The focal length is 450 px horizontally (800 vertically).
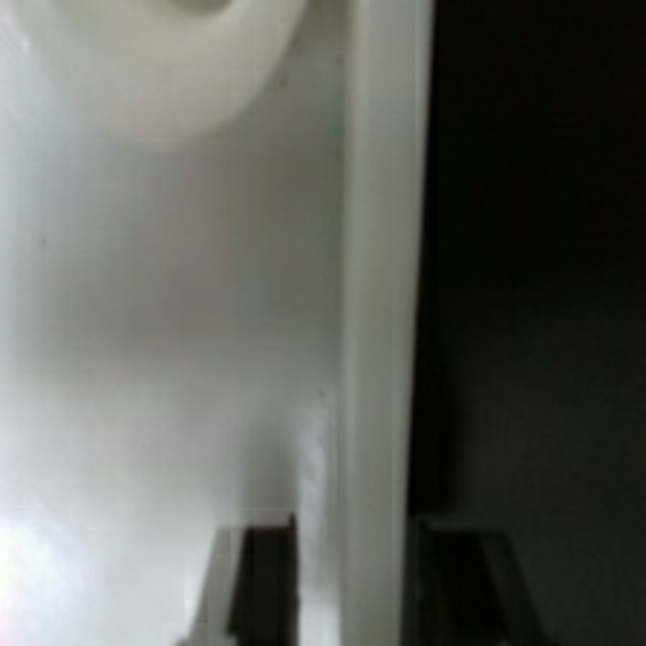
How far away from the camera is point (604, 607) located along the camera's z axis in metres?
0.107
